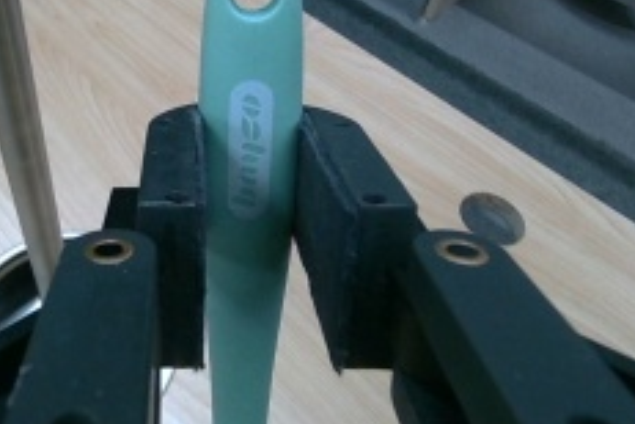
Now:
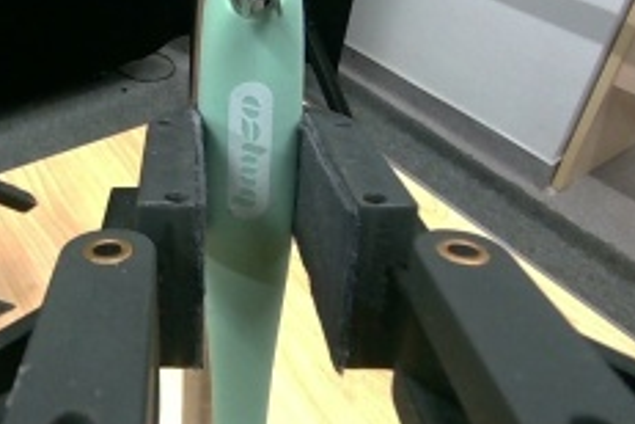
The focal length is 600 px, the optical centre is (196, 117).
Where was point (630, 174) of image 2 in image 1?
[492, 2]
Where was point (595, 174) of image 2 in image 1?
[461, 4]
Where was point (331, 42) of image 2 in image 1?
out of view
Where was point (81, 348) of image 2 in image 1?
on the gripper
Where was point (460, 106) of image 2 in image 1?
out of view
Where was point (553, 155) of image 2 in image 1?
out of view
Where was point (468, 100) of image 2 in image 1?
out of view
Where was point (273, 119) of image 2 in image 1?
moved
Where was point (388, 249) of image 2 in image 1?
on the gripper
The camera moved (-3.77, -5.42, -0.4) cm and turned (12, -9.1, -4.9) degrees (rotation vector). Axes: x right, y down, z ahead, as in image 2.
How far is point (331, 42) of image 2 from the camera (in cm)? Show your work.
Match in image 1: out of view, so can't triangulate
Depth by eye ≈ 196.8 cm
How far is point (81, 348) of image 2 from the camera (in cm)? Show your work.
Match in image 1: it moves with the camera, so can't triangulate
Depth by eye ≈ 5.4 cm
